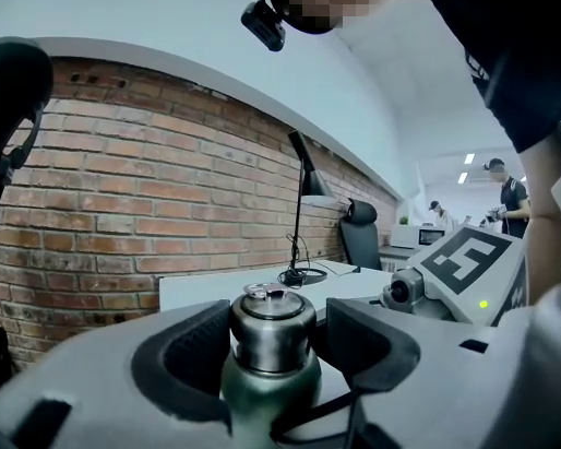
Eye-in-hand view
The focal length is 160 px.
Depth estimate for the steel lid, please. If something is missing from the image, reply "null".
3.0in
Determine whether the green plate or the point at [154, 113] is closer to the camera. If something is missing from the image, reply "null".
null
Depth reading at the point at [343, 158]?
45.7in
